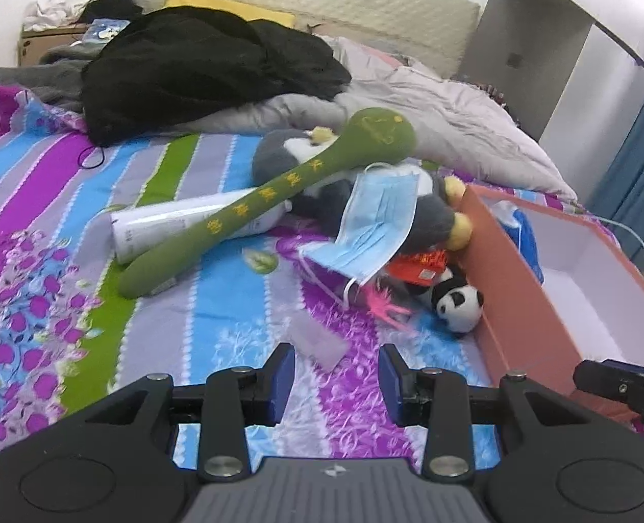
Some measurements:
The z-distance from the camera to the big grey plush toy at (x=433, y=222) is 47cm.
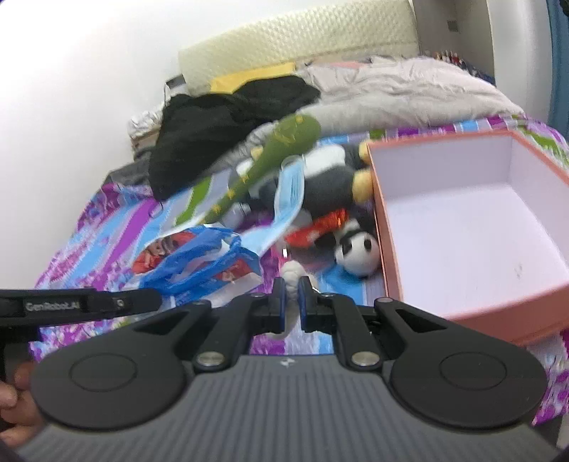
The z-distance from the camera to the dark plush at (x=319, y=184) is 42cm.
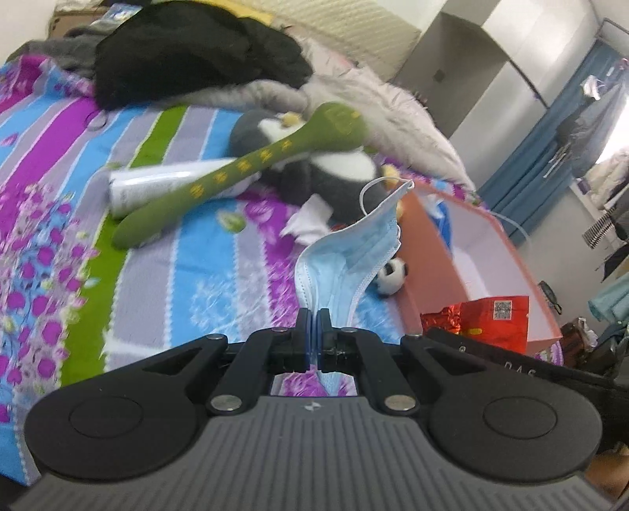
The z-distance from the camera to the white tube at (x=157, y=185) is 33cm.
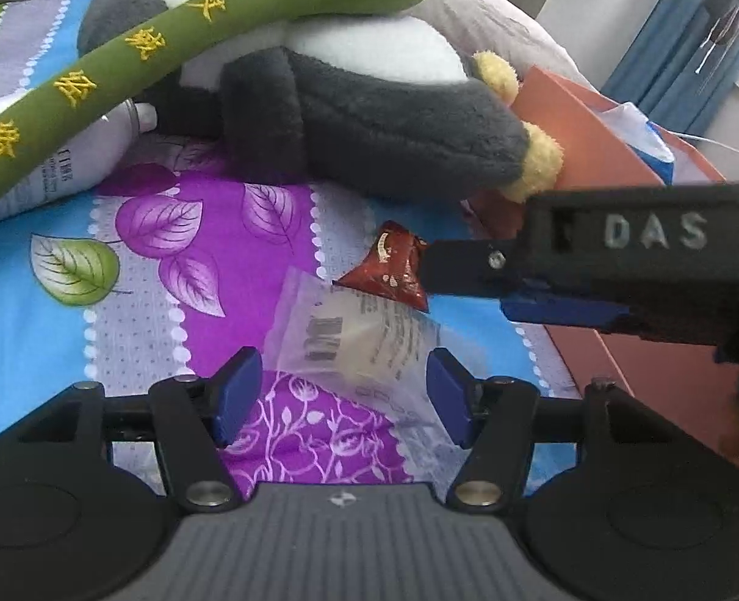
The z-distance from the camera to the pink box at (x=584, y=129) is 25cm.
